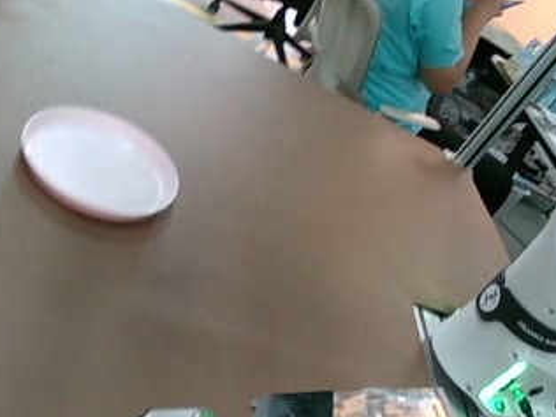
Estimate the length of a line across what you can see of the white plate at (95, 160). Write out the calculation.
Actual size ≈ 19.1 cm
Opposite edges: (24, 127), (170, 200)
Size in the image = √((170 - 24)² + (200 - 127)²) = 163 px
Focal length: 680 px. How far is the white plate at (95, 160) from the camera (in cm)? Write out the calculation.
Depth = focal length × actual size / size in the image = 680 × 19.1 / 163 = 79.7 cm
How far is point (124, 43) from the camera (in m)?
1.13
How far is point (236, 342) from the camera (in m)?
0.76
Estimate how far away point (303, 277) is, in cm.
92.3
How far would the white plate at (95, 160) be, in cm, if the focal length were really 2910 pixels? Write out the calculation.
Depth = focal length × actual size / size in the image = 2910 × 19.1 / 163 = 341.0 cm
